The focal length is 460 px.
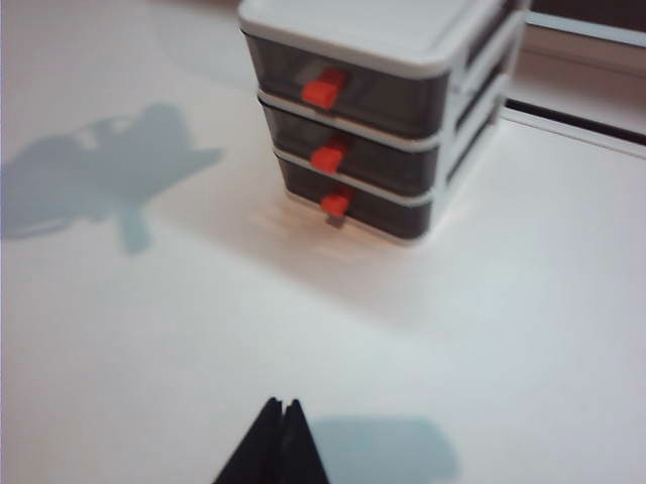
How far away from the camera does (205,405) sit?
0.948ft

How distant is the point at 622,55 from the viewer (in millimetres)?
451

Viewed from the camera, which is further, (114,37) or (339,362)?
(114,37)

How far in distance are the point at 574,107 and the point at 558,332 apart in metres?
0.228

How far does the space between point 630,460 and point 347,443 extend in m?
0.153

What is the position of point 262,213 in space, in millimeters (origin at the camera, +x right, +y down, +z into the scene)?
(-55, -23, 379)

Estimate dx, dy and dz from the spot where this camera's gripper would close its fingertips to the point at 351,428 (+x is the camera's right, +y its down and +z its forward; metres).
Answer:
(0.022, 0.074, 0.176)

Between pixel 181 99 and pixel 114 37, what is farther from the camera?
pixel 114 37

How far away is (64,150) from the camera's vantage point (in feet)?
1.492

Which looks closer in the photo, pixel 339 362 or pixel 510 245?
pixel 339 362

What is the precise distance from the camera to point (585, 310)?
30.0cm

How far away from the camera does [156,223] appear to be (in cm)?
38.5

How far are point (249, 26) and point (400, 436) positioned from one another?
249 millimetres

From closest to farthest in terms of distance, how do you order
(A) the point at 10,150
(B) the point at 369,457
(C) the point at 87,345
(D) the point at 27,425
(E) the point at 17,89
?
(B) the point at 369,457, (D) the point at 27,425, (C) the point at 87,345, (A) the point at 10,150, (E) the point at 17,89

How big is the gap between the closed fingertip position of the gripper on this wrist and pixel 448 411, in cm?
20.3

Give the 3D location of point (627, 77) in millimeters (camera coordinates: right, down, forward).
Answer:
(280, -153, 431)

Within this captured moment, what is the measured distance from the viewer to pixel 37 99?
1.688 ft

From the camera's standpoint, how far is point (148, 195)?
0.405m

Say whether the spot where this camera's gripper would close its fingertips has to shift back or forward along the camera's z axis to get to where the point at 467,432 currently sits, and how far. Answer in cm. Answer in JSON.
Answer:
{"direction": "forward", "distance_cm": 16.8}

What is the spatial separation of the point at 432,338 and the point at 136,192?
0.283 metres

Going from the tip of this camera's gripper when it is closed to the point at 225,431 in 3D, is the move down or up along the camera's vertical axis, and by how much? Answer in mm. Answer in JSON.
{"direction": "down", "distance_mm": 78}

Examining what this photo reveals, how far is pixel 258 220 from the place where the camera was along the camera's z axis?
37.5 centimetres

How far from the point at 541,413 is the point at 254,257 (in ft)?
0.714

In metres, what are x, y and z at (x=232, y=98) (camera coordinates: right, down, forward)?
(-0.100, -0.148, 0.477)

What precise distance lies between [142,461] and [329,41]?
26.0 cm

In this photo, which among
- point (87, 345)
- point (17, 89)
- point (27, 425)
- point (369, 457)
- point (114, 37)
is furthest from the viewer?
point (114, 37)

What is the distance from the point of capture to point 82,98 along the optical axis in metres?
0.506
